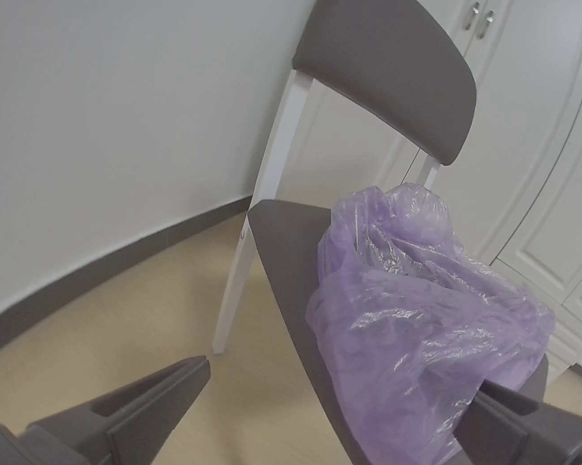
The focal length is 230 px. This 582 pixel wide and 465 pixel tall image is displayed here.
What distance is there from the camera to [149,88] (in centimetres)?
45.2

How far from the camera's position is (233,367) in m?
0.506

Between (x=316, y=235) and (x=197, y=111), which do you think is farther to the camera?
(x=197, y=111)

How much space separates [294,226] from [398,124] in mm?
245

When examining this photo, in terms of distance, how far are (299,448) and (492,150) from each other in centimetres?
91.0

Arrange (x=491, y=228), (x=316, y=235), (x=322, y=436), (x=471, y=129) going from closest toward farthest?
1. (x=316, y=235)
2. (x=322, y=436)
3. (x=471, y=129)
4. (x=491, y=228)

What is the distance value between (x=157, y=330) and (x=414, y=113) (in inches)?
28.28

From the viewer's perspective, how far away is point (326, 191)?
0.743 m

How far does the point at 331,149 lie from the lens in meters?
0.690

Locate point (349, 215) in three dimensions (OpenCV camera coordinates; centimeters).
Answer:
(5.1, -1.5, 19.9)

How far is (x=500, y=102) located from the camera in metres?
0.445

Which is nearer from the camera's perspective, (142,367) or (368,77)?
(368,77)

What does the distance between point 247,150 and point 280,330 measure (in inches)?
28.73

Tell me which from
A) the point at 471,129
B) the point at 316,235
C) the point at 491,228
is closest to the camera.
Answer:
the point at 316,235

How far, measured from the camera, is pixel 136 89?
1.388ft

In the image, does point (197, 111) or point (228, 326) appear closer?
point (228, 326)

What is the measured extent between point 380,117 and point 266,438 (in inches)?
25.40

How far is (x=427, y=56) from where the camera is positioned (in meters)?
0.273

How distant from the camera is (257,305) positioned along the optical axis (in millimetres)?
711

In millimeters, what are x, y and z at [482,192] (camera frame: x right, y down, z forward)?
(560, -129, 546)

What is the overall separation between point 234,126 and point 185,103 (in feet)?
0.858

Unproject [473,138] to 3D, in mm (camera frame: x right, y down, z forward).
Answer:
(509, -276, 513)

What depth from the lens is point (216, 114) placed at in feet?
2.297
